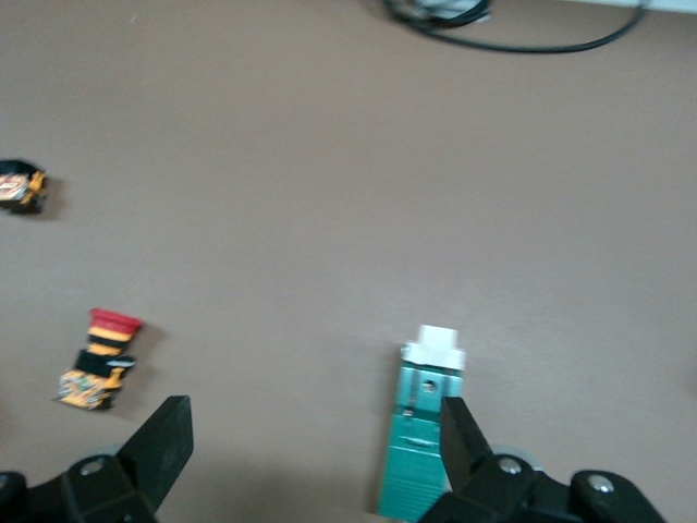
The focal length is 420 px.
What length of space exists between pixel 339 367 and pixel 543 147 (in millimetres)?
276

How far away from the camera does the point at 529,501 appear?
0.10 meters

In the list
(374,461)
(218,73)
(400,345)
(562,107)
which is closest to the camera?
(374,461)

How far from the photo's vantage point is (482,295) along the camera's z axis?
353 millimetres

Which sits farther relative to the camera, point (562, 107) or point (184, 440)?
point (562, 107)

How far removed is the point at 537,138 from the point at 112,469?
1.350ft

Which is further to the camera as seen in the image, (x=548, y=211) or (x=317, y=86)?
(x=317, y=86)

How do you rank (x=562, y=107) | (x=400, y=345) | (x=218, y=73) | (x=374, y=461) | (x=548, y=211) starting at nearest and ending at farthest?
(x=374, y=461) < (x=400, y=345) < (x=548, y=211) < (x=562, y=107) < (x=218, y=73)

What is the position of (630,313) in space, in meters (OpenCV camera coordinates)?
(0.228, 0.039, 0.344)

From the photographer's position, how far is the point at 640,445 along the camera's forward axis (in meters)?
0.31

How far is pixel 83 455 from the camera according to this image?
32.7 centimetres

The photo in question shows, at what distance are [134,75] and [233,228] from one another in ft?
0.70

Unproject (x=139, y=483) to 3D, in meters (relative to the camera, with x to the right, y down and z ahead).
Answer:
(-0.058, 0.060, 0.115)

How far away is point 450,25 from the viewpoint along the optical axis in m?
0.44

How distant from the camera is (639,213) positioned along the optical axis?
0.37 metres

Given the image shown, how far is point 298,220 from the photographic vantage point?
1.251 feet

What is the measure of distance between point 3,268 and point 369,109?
1.213 ft

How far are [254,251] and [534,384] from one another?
25.7cm

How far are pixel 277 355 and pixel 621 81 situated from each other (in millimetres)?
420

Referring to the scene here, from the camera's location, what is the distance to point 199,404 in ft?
1.10

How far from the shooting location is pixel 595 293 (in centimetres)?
35.0

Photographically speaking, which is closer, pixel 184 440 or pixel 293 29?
pixel 184 440

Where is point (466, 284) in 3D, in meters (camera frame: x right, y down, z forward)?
(0.097, 0.016, 0.357)
